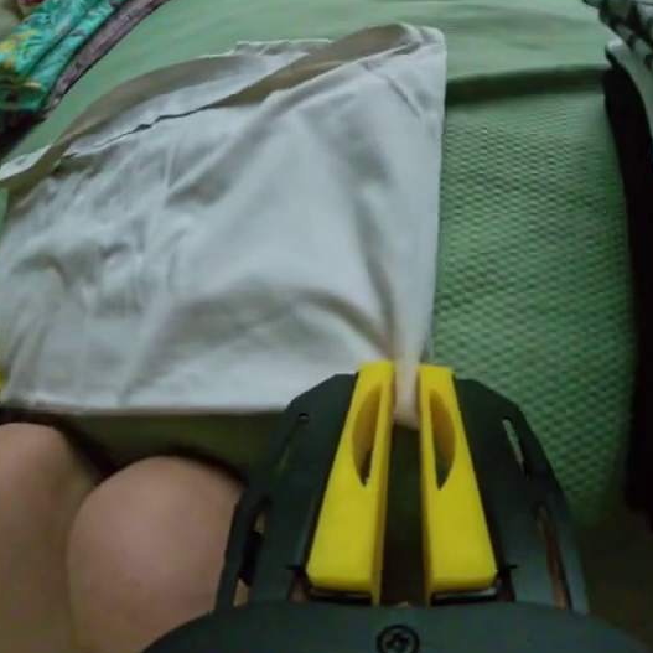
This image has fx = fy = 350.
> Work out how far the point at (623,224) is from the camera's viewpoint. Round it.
7 inches
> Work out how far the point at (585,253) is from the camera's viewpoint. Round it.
7 inches
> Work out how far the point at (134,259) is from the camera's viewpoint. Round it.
9 inches
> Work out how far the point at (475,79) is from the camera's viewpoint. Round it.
9 inches
